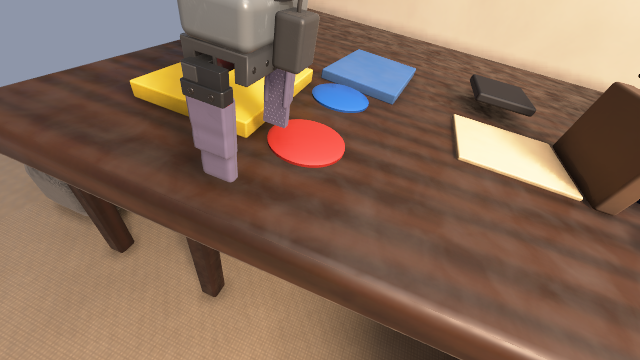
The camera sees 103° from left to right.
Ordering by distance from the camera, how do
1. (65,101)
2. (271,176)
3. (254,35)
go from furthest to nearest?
1. (65,101)
2. (271,176)
3. (254,35)

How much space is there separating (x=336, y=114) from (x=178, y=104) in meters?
0.235

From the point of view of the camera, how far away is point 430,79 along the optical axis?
660 mm

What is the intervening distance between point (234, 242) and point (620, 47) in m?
1.335

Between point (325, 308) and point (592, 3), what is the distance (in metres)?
1.344

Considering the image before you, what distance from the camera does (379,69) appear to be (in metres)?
0.582

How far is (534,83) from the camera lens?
822 mm

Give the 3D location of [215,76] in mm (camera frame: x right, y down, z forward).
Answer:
(-63, -63, 154)

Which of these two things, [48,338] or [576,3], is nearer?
[48,338]

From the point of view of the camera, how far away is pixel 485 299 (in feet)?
0.751

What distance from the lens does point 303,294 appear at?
3.183 ft

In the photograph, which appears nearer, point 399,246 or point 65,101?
point 399,246

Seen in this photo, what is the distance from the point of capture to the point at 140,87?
34.5 cm

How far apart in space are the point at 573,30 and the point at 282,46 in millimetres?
1191

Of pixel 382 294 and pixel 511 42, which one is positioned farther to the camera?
pixel 511 42

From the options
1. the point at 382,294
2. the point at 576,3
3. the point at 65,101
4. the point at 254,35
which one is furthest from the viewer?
the point at 576,3

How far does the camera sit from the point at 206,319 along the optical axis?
853mm

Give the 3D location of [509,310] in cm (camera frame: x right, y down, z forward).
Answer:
(16.7, 11.5, 22.5)

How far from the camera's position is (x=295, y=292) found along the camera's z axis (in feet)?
3.184

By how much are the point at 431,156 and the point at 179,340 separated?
0.909 meters

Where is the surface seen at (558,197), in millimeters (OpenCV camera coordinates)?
(344, 25, 369)

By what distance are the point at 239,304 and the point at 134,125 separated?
779 mm

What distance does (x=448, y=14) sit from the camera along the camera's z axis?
94.7 centimetres
